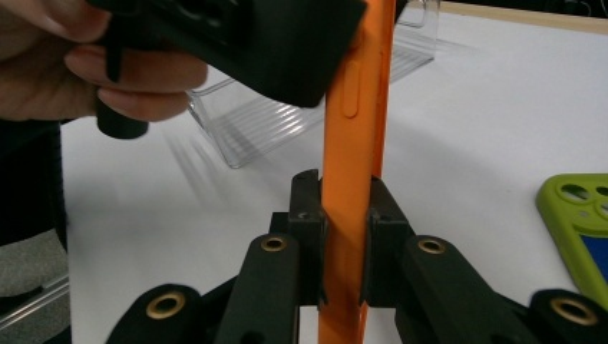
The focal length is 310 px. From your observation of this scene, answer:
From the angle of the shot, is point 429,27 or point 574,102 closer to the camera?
point 574,102

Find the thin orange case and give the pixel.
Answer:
[354,144]

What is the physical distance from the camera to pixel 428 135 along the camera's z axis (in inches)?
9.54

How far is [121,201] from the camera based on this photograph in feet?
0.871

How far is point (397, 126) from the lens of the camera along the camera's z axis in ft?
0.847

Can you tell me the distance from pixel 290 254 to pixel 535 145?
22.2 cm

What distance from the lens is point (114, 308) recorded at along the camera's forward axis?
0.190 m

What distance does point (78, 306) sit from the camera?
0.198m

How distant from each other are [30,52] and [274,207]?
152 mm

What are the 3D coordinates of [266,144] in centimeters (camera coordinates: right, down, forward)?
(-3.3, -2.6, 27.7)

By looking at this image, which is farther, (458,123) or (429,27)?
(429,27)

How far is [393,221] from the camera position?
7.2 cm

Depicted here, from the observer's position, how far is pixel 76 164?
329mm

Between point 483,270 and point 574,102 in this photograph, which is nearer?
point 483,270

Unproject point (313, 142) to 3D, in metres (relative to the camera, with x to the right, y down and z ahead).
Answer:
(0.009, -0.026, 0.265)

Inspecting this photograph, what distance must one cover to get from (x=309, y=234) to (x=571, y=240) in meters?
0.151

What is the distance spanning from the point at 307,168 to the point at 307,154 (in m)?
0.017

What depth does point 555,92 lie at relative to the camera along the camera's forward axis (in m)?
0.248
